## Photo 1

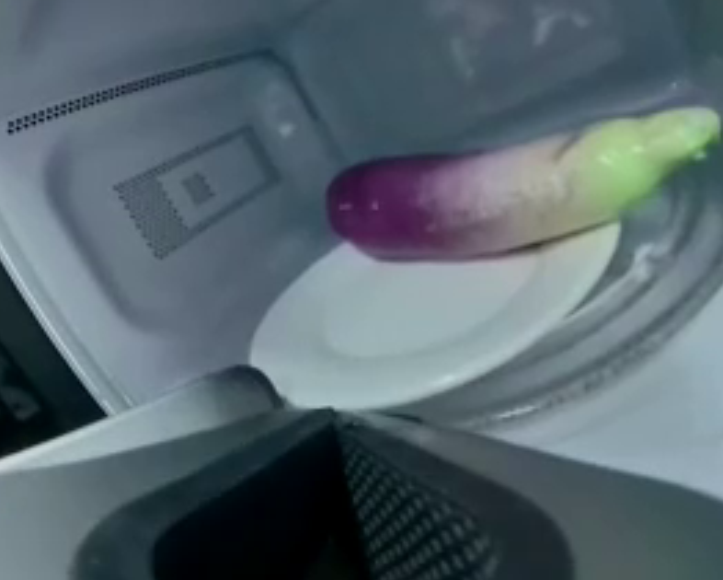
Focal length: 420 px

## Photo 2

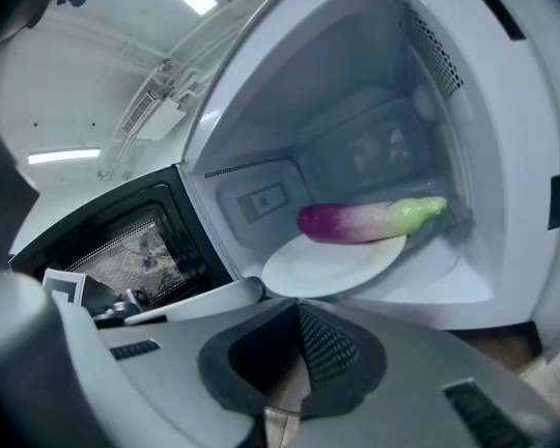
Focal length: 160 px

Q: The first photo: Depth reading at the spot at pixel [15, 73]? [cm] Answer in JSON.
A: {"result_cm": 12.3}
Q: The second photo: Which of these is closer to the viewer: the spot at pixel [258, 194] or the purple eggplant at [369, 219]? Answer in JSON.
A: {"result": "purple eggplant at [369, 219]"}
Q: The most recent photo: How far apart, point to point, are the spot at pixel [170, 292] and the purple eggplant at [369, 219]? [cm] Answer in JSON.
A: {"result_cm": 28.6}
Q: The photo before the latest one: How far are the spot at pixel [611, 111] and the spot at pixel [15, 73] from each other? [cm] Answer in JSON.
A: {"result_cm": 32.8}
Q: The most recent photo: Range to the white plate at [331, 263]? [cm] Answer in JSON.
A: {"result_cm": 14.3}
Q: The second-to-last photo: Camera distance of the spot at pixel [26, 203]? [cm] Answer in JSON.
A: {"result_cm": 16.4}
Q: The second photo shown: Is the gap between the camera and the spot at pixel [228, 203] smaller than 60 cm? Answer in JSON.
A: {"result": true}
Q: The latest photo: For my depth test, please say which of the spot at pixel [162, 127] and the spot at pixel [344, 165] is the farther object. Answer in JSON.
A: {"result": "spot at pixel [162, 127]"}
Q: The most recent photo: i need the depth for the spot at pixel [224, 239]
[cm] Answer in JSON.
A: {"result_cm": 23.8}
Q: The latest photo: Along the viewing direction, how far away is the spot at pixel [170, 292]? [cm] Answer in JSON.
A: {"result_cm": 20.7}
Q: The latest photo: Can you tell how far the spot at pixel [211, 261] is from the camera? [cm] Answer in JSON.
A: {"result_cm": 23.3}
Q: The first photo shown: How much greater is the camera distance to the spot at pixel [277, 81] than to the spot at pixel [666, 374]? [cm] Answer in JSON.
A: {"result_cm": 22.3}
